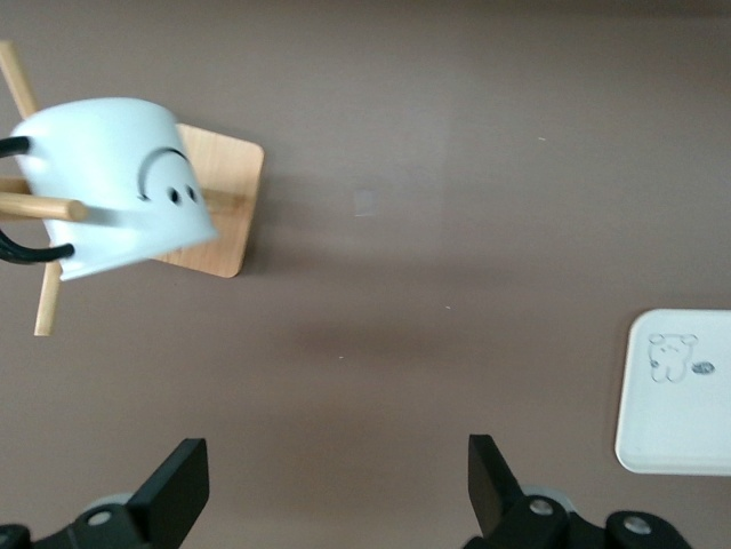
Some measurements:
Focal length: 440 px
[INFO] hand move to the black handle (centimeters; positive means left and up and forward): [+16.8, +7.1, +6.2]
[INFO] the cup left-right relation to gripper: left
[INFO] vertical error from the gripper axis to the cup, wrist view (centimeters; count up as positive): +12.3
